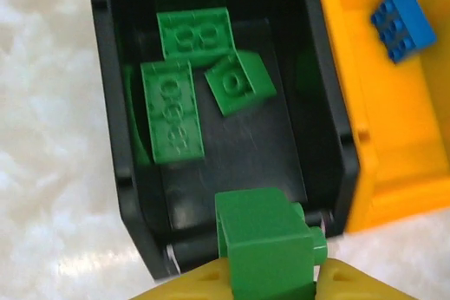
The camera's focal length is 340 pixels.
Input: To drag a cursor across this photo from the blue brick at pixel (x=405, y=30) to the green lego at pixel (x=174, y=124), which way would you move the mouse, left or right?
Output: Left.
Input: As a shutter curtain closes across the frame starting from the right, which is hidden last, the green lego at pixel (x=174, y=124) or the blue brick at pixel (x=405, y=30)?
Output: The green lego.
